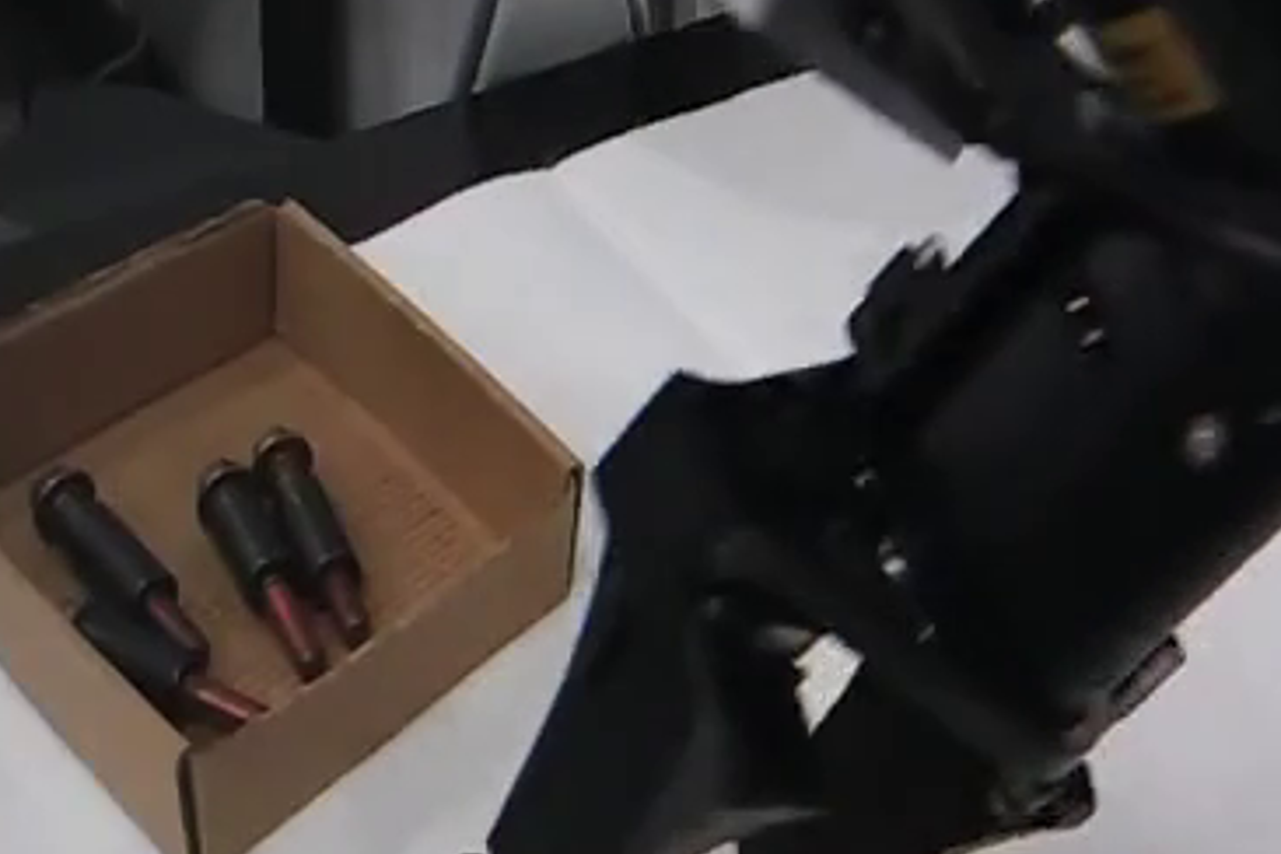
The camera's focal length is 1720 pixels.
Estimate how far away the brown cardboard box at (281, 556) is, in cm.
46.4
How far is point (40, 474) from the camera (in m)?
0.468
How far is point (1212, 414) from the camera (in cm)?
21.2
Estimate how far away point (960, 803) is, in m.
0.264
